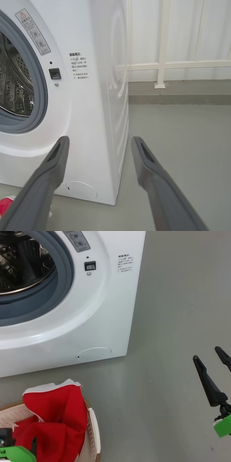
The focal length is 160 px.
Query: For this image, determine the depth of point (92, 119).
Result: 0.311 m
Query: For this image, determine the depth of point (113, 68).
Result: 0.351 m
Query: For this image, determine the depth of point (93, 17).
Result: 0.225 m
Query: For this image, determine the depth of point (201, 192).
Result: 0.530 m
